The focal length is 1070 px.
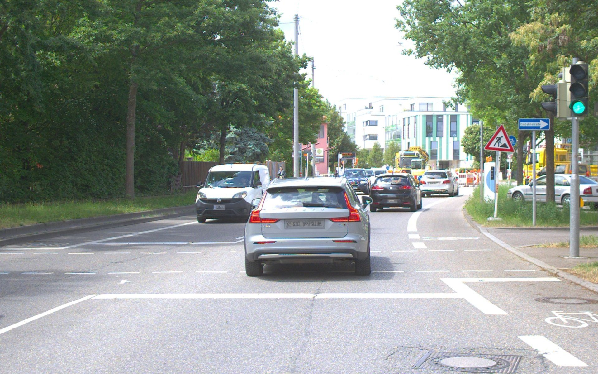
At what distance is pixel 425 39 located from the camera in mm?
30218

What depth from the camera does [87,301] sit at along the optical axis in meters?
13.1

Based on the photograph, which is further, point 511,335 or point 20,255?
point 20,255

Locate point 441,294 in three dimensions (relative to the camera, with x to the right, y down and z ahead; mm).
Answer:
(1825, 1387, 13469)

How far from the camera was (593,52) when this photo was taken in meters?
20.9

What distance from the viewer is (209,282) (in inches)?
593

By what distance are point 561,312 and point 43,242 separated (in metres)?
15.2

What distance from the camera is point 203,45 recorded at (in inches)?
1558

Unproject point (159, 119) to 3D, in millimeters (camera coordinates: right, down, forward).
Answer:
(-6523, -3025, 50714)

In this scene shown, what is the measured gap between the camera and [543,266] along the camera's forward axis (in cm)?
1700

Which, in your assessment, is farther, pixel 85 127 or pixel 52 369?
pixel 85 127

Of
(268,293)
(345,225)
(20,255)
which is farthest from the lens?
(20,255)

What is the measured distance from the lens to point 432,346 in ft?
31.1

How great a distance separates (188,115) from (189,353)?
41.5 meters

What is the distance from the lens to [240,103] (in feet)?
164

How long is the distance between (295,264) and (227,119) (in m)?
34.9

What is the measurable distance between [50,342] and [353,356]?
283 cm

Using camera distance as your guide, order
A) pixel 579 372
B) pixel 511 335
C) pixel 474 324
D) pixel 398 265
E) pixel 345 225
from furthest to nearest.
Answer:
pixel 398 265 > pixel 345 225 > pixel 474 324 > pixel 511 335 > pixel 579 372

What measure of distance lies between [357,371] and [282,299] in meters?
4.76

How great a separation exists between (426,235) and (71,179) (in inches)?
801

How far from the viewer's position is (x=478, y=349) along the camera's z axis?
30.3 ft

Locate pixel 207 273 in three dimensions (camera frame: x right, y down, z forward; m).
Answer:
(-1.39, 1.39, 16.64)

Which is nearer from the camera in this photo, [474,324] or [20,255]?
[474,324]
